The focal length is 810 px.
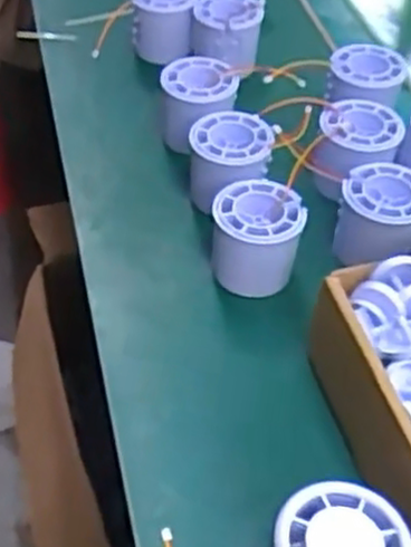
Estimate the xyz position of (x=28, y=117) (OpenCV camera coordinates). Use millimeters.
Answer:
(-292, -257, 1319)

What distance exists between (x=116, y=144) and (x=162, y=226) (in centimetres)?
9.8

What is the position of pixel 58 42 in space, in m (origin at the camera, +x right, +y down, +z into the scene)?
(-0.129, -0.202, 0.704)

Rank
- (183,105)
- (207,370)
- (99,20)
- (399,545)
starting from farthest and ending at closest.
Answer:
1. (99,20)
2. (183,105)
3. (207,370)
4. (399,545)

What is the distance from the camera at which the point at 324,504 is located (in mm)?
363

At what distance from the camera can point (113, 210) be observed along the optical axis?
564 mm

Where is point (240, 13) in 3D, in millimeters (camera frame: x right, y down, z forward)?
(26, -199, 625)

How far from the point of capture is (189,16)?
64.6cm

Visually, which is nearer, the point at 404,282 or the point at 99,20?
the point at 404,282

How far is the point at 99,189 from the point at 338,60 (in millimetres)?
198

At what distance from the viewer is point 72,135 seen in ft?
2.02

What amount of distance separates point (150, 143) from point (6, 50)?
0.77 metres

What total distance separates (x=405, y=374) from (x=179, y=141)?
0.27 m

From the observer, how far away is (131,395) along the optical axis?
1.513ft

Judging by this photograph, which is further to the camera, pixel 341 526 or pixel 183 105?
pixel 183 105

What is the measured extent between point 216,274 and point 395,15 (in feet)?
5.29

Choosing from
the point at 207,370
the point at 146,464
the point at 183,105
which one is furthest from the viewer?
the point at 183,105

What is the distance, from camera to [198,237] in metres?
0.55

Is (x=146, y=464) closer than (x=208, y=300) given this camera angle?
Yes

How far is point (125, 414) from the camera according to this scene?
0.45m

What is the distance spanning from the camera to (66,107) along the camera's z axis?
0.64m

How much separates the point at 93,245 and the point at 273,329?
0.13m

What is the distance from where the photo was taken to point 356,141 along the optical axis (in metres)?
0.54
